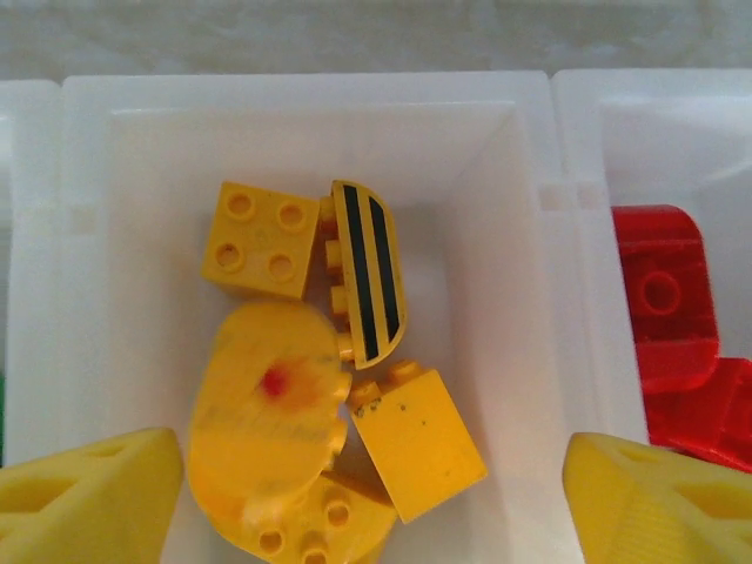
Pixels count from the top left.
How much approach distance remains between the fingertips and the red lego near (662, 253)?
A: 12.3cm
B: 23.9cm
C: 6.3cm
Answer: C
the move, not forward, that aims the claw at the red lego near (662, 253)?
A: 9.0cm to the right, then 1.9cm up
B: 9.0cm to the left, then 1.9cm up
Answer: A
Report the yellow brick near (260, 246)'s offset above or below the gripper's aim line in the gripper's frame.
A: 2.0cm up
B: 2.0cm down
Answer: A
